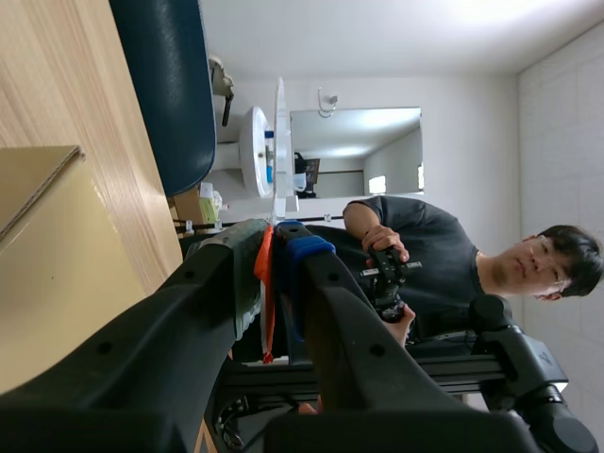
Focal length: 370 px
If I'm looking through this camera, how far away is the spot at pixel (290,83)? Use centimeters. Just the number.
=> 250.1
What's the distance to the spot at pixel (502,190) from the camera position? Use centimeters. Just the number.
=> 252.1
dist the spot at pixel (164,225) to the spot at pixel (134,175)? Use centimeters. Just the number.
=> 10.9
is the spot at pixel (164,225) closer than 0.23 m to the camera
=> no
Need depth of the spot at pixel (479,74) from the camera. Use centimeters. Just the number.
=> 246.5
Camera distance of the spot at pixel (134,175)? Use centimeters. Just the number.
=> 43.1
